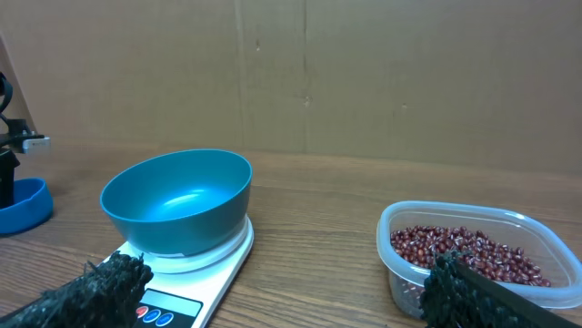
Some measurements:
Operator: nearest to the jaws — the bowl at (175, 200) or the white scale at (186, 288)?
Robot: white scale
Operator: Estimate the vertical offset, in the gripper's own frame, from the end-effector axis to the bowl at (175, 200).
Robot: down by 14.6 cm
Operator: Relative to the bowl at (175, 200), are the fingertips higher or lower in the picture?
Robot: lower
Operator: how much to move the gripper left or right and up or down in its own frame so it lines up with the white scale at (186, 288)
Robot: left by 10.4 cm and down by 16.9 cm
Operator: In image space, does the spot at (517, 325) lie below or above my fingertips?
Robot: below
